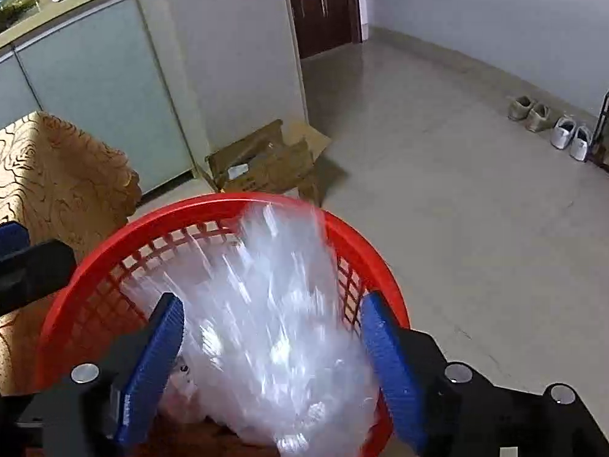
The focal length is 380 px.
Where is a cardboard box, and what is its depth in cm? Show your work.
Pixel: (270, 161)
Edge pixels: (219, 150), (314, 164)
Apparent size = sqrt((314 - 219)^2 + (164 - 150)^2) = 96 px
True size: about 26.4 cm
Distance from the camera = focal length * true size / apparent size = 380 * 26.4 / 96 = 104.5 cm
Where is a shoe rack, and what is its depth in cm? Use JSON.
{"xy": [593, 157], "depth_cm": 104.3}
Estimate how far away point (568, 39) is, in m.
1.08
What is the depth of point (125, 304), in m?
0.24
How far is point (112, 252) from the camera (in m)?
0.23
